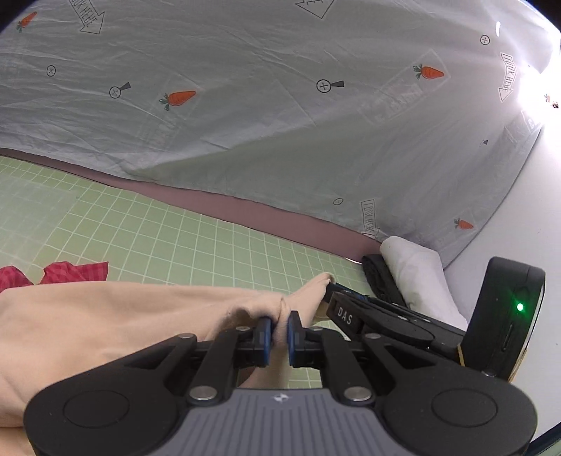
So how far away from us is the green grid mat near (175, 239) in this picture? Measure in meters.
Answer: approximately 0.470 meters
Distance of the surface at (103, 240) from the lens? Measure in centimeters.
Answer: approximately 37.6 centimeters
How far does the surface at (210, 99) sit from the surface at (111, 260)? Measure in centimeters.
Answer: approximately 34.1 centimeters
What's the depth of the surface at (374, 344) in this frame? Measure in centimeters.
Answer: approximately 8.6 centimeters
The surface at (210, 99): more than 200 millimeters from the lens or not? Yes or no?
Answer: yes
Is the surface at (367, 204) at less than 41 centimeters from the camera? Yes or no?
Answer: no
